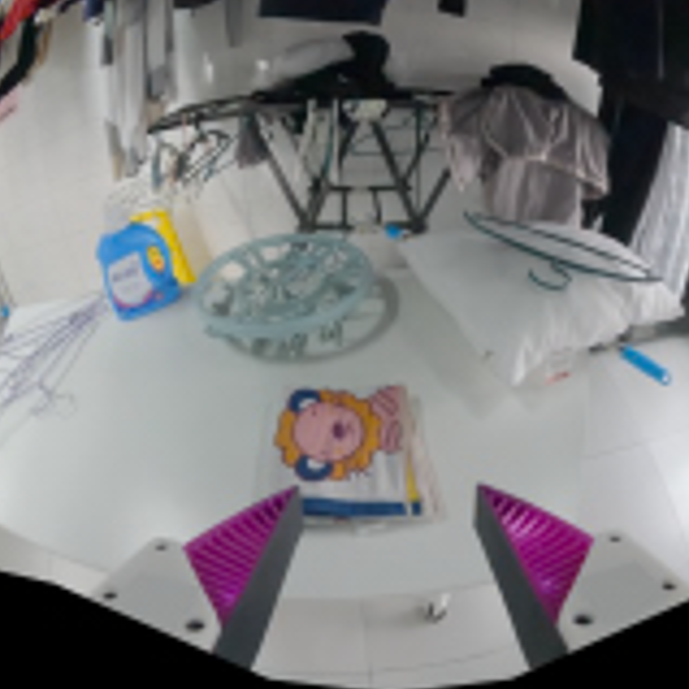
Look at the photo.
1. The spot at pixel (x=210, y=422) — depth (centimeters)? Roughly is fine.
That's 50 centimeters.
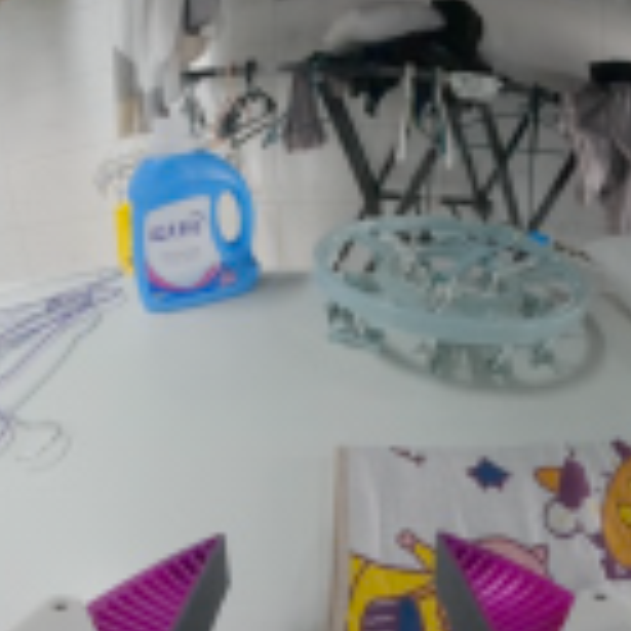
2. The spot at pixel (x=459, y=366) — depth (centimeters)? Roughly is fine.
That's 43 centimeters.
